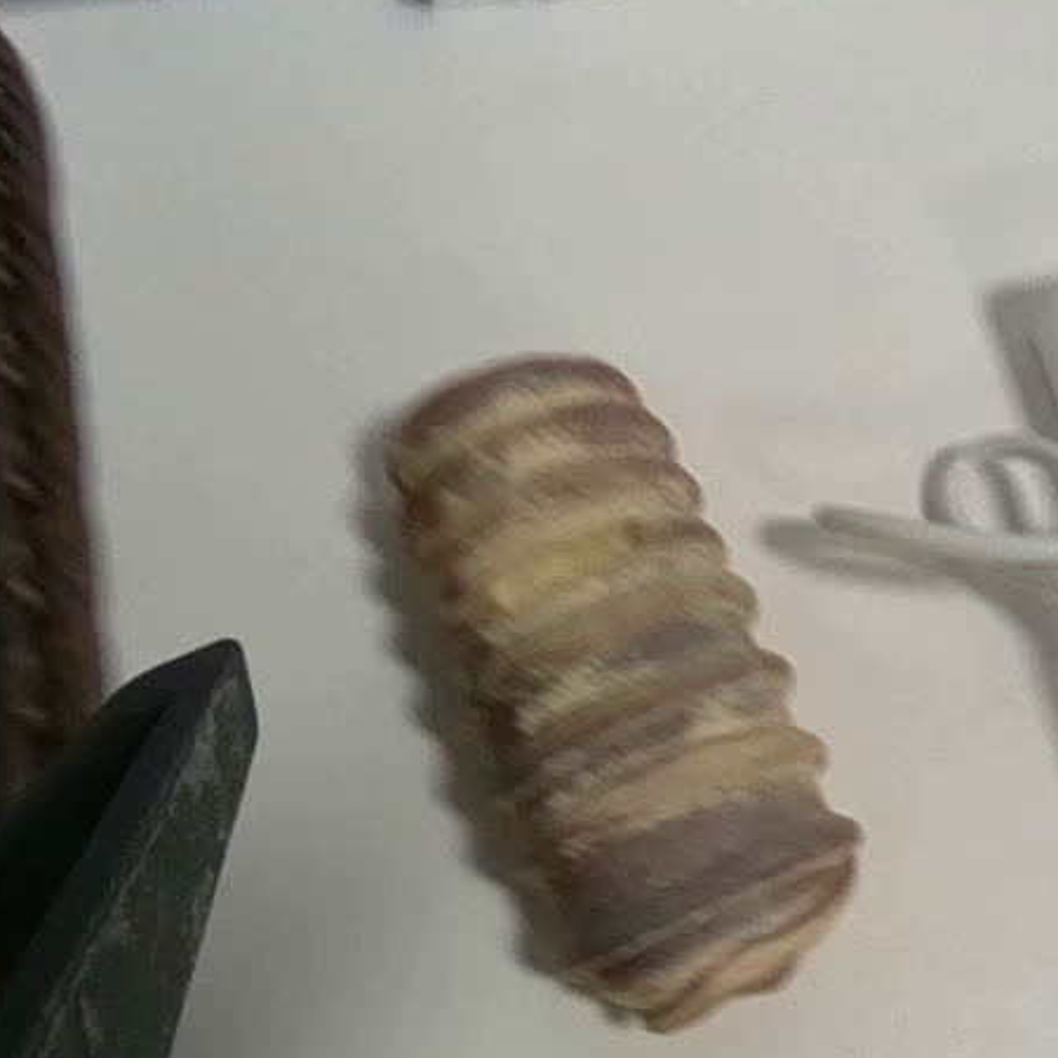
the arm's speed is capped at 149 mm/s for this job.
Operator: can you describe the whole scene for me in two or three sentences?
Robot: a ribbed, roll-shaped object with brown and cream bands lies on a pale surface. a dark gripper finger comes in from the lower left, next to a dark brown object cut off by the left edge. on the right there's a whitish thing with a loop, partly out of view.
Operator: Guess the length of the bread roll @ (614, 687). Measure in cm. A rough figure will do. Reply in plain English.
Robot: 15 cm end to end.
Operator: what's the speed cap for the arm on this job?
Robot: 149 mm/s
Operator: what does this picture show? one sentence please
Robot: a close-up of a brown and cream ribbed roll-shaped object on a pale surface, with a dark gripper tip nearby.
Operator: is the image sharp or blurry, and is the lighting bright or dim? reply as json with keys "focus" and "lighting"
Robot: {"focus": "blurry", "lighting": "dim"}
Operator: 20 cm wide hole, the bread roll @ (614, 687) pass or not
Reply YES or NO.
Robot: YES
